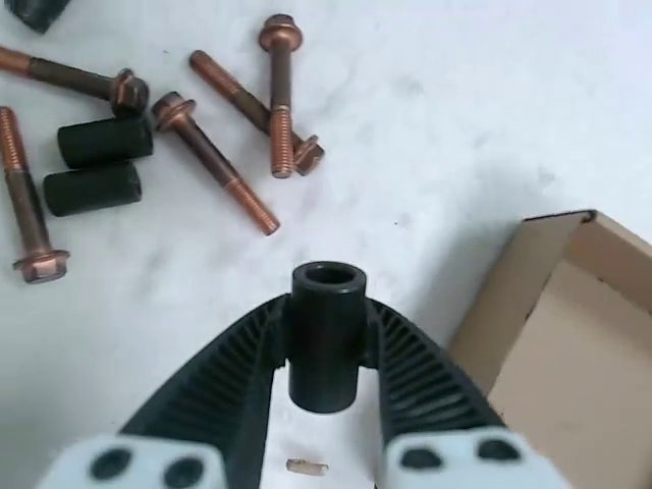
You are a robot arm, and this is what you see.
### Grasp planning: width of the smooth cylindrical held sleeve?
2.0 cm.

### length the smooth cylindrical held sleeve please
4.1 cm.

